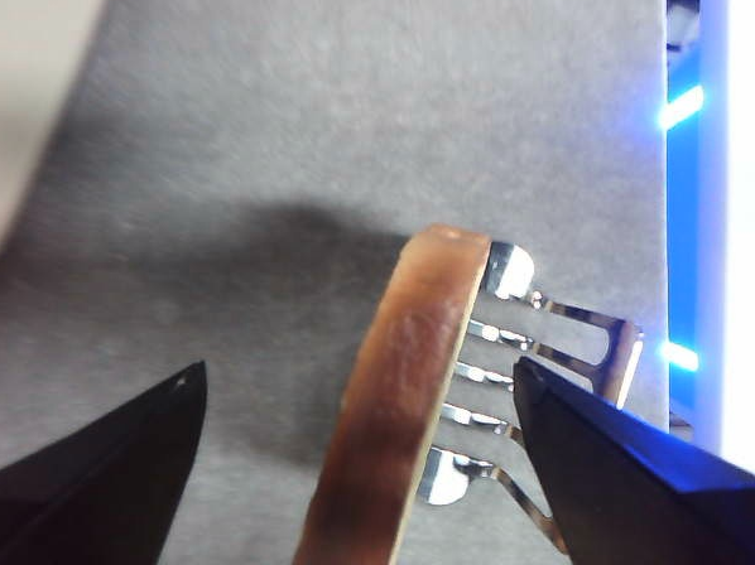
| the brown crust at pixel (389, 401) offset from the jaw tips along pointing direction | 1.2 cm |
